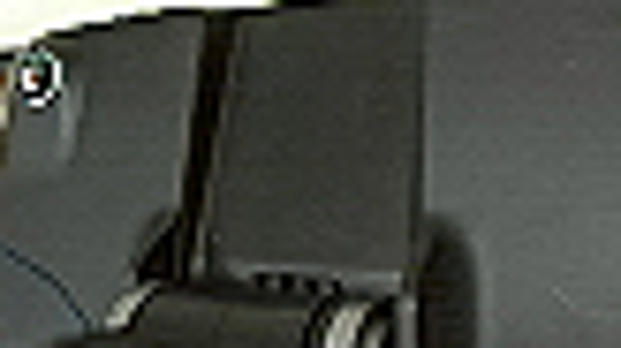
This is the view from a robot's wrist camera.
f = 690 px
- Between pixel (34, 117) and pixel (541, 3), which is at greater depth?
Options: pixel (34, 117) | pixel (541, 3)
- pixel (34, 117)
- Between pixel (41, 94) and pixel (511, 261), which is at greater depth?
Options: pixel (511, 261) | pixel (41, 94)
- pixel (41, 94)
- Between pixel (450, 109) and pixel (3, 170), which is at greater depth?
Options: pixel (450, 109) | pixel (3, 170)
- pixel (3, 170)
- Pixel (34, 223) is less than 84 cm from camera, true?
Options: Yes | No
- Yes
